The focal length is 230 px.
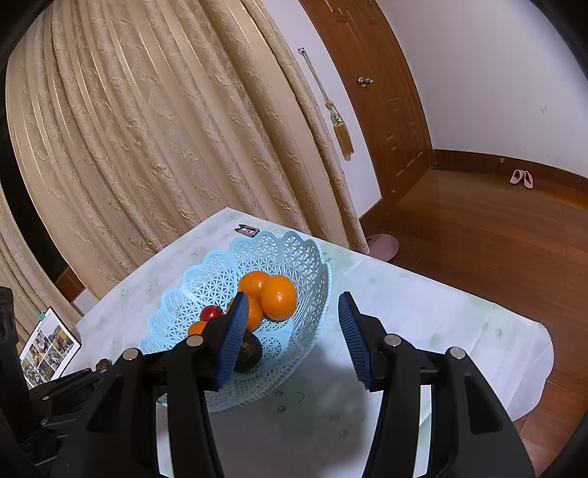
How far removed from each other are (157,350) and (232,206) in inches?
30.28

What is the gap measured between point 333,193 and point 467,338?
95.0 cm

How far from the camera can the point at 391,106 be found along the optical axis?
1.375 meters

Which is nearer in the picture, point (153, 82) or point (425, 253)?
point (153, 82)

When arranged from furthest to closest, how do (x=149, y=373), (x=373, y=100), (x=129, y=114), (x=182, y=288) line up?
(x=373, y=100)
(x=129, y=114)
(x=182, y=288)
(x=149, y=373)

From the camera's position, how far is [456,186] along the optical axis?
1498mm

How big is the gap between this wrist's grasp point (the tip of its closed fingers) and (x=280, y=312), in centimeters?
8.0

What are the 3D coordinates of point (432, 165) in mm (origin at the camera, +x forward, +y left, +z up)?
(1898, -1448, 778)

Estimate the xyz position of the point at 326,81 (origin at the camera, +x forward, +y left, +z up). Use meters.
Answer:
(1.029, -0.196, 0.894)

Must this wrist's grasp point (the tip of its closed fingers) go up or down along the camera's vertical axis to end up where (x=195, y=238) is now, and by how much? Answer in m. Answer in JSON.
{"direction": "up", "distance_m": 0.043}

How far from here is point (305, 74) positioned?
95.3cm

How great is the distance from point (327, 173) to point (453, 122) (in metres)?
1.624

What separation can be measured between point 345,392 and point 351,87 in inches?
58.96

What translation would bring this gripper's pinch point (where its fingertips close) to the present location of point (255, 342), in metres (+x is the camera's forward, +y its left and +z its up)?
(0.052, 0.032, -0.052)

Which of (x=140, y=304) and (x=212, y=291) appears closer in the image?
(x=212, y=291)

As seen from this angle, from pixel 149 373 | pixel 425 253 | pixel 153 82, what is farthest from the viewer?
pixel 425 253

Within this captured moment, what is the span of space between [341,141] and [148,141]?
969 millimetres

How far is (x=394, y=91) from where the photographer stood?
4.466ft

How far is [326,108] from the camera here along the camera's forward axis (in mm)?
1072

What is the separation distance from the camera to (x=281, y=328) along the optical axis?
8.15 inches

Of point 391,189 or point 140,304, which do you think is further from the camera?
point 391,189

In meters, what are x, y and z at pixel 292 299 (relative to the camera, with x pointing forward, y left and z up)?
(0.205, -0.001, -0.054)

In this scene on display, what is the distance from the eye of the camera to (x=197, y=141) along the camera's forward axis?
2.449ft

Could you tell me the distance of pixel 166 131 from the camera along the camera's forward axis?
0.677 m

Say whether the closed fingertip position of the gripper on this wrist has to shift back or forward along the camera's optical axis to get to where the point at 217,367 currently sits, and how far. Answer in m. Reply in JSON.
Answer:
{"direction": "back", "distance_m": 0.061}

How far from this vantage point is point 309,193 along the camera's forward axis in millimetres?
962

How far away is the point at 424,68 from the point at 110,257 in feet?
8.429
